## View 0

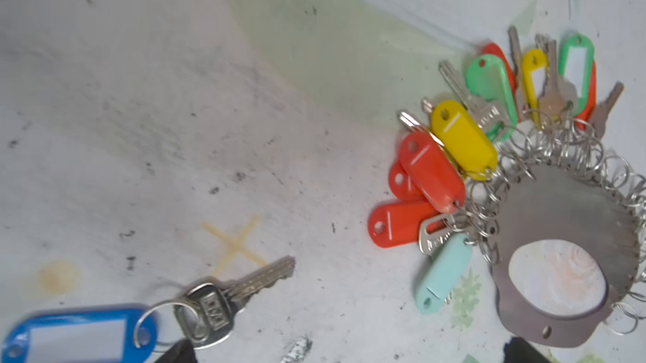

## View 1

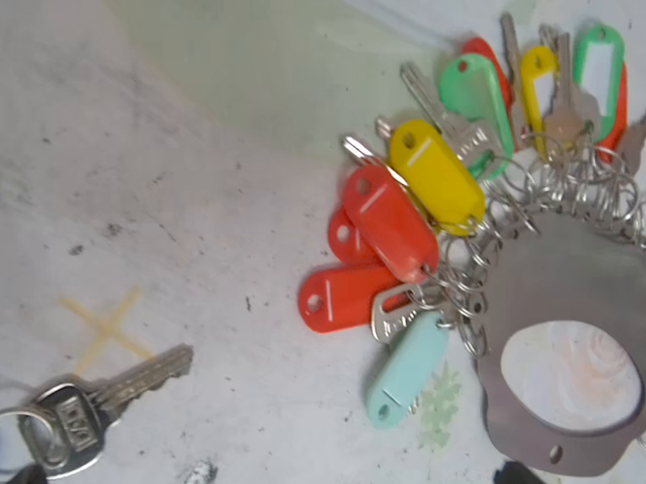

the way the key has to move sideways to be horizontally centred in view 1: left.
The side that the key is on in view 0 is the right.
